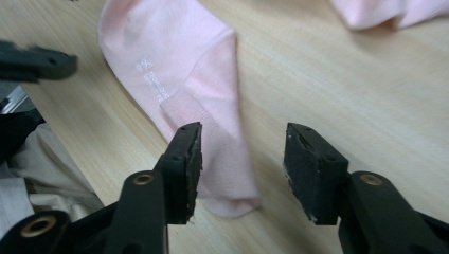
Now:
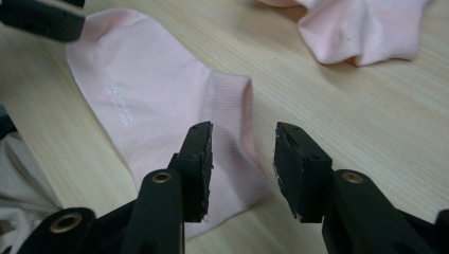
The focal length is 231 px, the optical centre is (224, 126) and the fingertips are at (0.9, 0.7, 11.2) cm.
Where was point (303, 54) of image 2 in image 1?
[331, 21]
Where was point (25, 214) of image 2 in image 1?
[64, 199]
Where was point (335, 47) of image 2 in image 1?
[369, 9]
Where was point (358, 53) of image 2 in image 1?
[398, 13]
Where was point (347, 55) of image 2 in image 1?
[384, 17]
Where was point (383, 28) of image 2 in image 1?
out of view
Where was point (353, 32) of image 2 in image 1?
out of view
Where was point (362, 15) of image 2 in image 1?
out of view
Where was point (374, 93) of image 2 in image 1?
[415, 59]
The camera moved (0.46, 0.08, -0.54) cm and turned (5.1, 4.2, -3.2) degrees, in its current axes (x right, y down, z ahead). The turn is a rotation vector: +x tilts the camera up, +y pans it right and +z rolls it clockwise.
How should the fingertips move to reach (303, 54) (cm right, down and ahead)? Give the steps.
Same point in image 1: (331, 21)
Lens distortion: small
Without the rotation = (331, 21) rotated by (-5.1, -4.2, 3.2) degrees = (313, 53)
Parallax in x = 313 - 303 = 10 px
Pixels from centre = 313 - 224 = 89 px
Depth = (focal length · move right - pixels from centre · move ahead) / parallax = (231 · 0.46 - 89 · (-0.54)) / 10 = (106.26 - (-48.06)) / 10 = 154.32 / 10 = 15.4 cm
Right of the camera = (x - centre x) · depth / focal length = (303 - 224) · 15.4 / 231 = 5.3 cm
Down from the camera = (y - centre y) · depth / focal length = (54 - 126) · 15.4 / 231 = -4.8 cm
Offset = (right, down, depth) - fingertips = (5.3, -4.8, 15.4) - (0.9, 0.7, 11.2) = (4.4, -5.5, 4.2) cm
Between the fingers? no
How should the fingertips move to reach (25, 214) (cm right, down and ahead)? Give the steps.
Same point in image 1: (64, 199)
Lens distortion: small
Without the rotation = (64, 199) rotated by (-5.1, -4.2, 3.2) degrees = (27, 217)
Parallax in y = 217 - 214 = 3 px, too small to triangulate
Estimated depth ≈ 17.7 cm
Right of the camera = (x - centre x) · depth / focal length = (25 - 224) · 17.7 / 231 = -15.2 cm
Down from the camera = (y - centre y) · depth / focal length = (214 - 126) · 17.7 / 231 = 6.7 cm
Offset = (right, down, depth) - fingertips = (-15.2, 6.7, 17.7) - (0.9, 0.7, 11.2) = (-16.1, 6.0, 6.5) cm
Between the fingers? no
